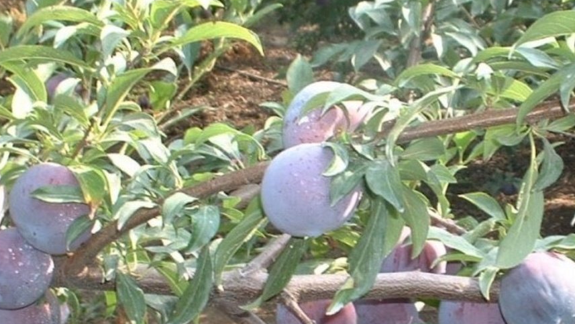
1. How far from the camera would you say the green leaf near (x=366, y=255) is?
91.9 cm
